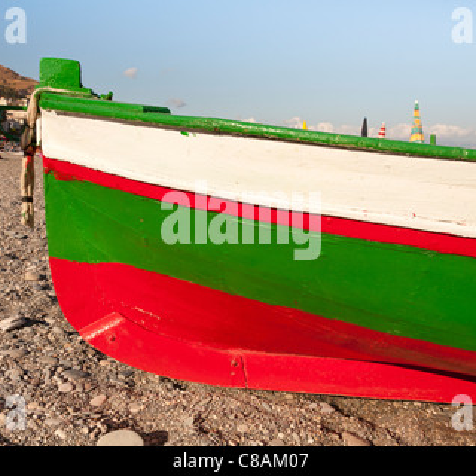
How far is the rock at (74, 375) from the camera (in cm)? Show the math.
Edges: (63, 373), (88, 376)
Physical size ≈ 17.1 cm
Apparent size = √((88 - 63)² + (376 - 373)²) = 25 px
Focal length ≈ 430 px
Depth = focal length × physical size / apparent size = 430 × 17.1 / 25 = 294.1 cm
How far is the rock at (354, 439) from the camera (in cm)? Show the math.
Edges: (341, 434), (371, 445)
Physical size ≈ 17.8 cm
Apparent size = √((371 - 341)² + (445 - 434)²) = 32 px
Depth = focal length × physical size / apparent size = 430 × 17.8 / 32 = 239.2 cm
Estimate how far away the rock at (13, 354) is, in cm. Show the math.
Edges: (2, 354), (28, 351)
Physical size ≈ 19.1 cm
Apparent size = √((28 - 2)² + (354 - 351)²) = 26 px
Depth = focal length × physical size / apparent size = 430 × 19.1 / 26 = 315.9 cm
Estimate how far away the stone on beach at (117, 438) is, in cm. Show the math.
Edges: (96, 442), (144, 442)
Physical size ≈ 25.6 cm
Apparent size = 144 - 96 = 48 px
Depth = focal length × physical size / apparent size = 430 × 25.6 / 48 = 229.3 cm
